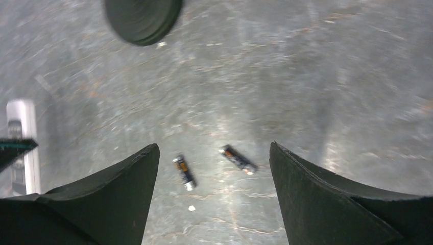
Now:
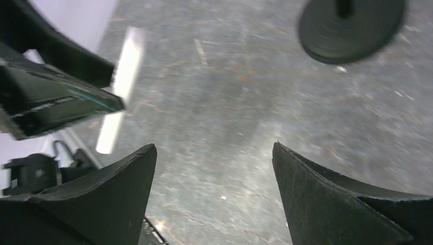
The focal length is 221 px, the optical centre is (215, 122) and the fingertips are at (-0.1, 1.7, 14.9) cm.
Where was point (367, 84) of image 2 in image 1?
[185, 48]
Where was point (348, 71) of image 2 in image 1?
[167, 43]
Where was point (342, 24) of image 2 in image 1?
[139, 3]
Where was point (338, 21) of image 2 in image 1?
[134, 2]
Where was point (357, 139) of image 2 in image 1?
[200, 101]
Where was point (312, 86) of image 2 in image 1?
[147, 71]
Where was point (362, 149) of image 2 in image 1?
[208, 108]
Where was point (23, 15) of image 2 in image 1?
out of view
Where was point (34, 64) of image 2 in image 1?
out of view
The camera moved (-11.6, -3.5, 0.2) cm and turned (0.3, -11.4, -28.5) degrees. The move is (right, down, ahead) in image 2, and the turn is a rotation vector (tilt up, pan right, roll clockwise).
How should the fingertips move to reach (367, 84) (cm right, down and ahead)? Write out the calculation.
Match in image 1: (185, 48)
Lens distortion: small
With the camera's turn undone = (185, 48) rotated by (-0.3, 11.4, 28.5) degrees = (266, 54)
Parallax in x = 266 - 367 = -101 px
Pixels from centre = 266 - 215 = 51 px
Depth = (focal length * move right - pixels from centre * move ahead) / parallax = (221 * (-11.6) - 51 * 0.2) / (-101) = (-2563.6 - 10.2) / (-101) = -2573.8 / (-101) = 25.5 cm
Right of the camera ≈ 17.8 cm
Down from the camera ≈ -4.5 cm
From the fingertips = (right, down, depth) - fingertips = (17.8, -4.5, 25.5) - (-0.1, 1.7, 14.9) = (17.9, -6.2, 10.6) cm
Between the fingers? no
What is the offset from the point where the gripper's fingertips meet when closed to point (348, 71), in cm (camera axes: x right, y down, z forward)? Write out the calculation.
Match in image 1: (167, 43)
Lens distortion: small
With the camera's turn undone = (167, 43) rotated by (-0.3, 11.4, 28.5) degrees = (253, 42)
Parallax in x = 253 - 348 = -95 px
Pixels from centre = 253 - 215 = 38 px
Depth = (focal length * move right - pixels from centre * move ahead) / parallax = (221 * (-11.6) - 38 * 0.2) / (-95) = (-2563.6 - 7.6) / (-95) = -2571.2 / (-95) = 27.1 cm
Right of the camera ≈ 16.5 cm
Down from the camera ≈ -6.3 cm
From the fingertips = (right, down, depth) - fingertips = (16.5, -6.3, 27.1) - (-0.1, 1.7, 14.9) = (16.6, -8.0, 12.2) cm
Between the fingers? no
